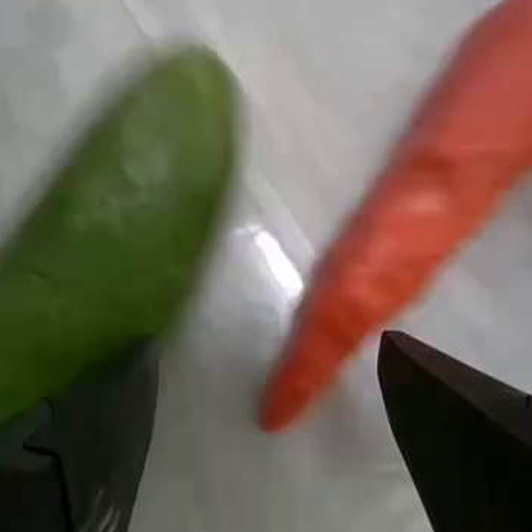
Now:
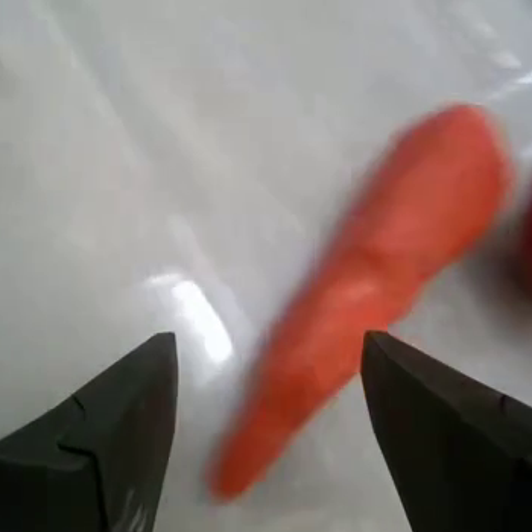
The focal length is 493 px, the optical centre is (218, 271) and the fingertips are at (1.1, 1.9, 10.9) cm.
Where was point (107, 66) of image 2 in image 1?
out of view
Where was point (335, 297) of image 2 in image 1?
[392, 212]
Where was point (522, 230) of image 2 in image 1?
out of view
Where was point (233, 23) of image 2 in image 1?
out of view
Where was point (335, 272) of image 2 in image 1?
[393, 186]
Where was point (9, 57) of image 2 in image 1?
out of view
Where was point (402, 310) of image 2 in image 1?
[471, 227]
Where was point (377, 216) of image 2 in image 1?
[443, 118]
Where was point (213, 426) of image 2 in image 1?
[266, 355]
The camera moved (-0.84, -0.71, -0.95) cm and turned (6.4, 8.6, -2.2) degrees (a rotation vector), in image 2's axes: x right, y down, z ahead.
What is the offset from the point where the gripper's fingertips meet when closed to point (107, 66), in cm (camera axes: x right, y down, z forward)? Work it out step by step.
Same point in image 1: out of view, so can't triangulate
Estimated depth ≈ 19.7 cm
Right of the camera = (x - centre x) · depth / focal length = (107 - 218) · 19.7 / 493 = -4.4 cm
Down from the camera = (y - centre y) · depth / focal length = (66 - 271) · 19.7 / 493 = -8.2 cm
Offset = (right, down, depth) - fingertips = (-4.4, -8.2, 19.7) - (1.1, 1.9, 10.9) = (-5.5, -10.1, 8.8) cm
Between the fingers? no
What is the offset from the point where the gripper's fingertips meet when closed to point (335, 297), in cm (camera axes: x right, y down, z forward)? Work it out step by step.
Same point in image 1: (392, 212)
Lens distortion: small
With the camera's turn undone = (392, 212) rotated by (-6.4, -8.6, 2.2) degrees = (313, 274)
Parallax in y = 274 - 297 = -23 px
Pixels from centre = 274 - 271 = 3 px
Depth = (focal length · move down - pixels from centre · move ahead) / parallax = (493 · (-0.71) - 3 · (-0.95)) / (-23) = (-350.03 - (-2.85)) / (-23) = -347.18 / (-23) = 15.1 cm
Right of the camera = (x - centre x) · depth / focal length = (335 - 218) · 15.1 / 493 = 3.6 cm
Down from the camera = (y - centre y) · depth / focal length = (297 - 271) · 15.1 / 493 = 0.8 cm
Offset = (right, down, depth) - fingertips = (3.6, 0.8, 15.1) - (1.1, 1.9, 10.9) = (2.5, -1.1, 4.2) cm
Between the fingers? no
